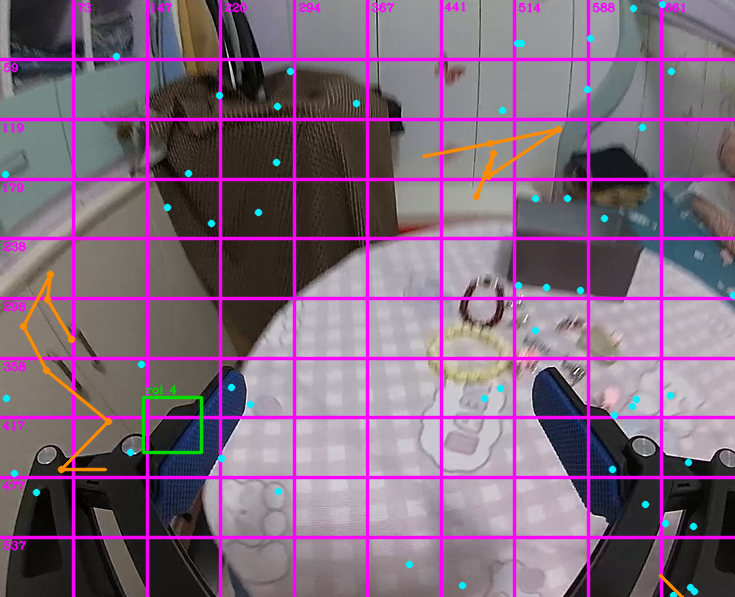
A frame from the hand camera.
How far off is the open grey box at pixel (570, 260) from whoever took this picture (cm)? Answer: 31.8
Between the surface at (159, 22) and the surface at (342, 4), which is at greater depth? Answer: surface at (342, 4)
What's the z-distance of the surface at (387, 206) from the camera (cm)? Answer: 103.9
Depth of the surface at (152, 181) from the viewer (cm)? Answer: 70.5
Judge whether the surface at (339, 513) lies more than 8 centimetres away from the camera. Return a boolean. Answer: True
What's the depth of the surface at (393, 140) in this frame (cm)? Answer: 134.5
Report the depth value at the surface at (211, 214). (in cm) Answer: 79.6
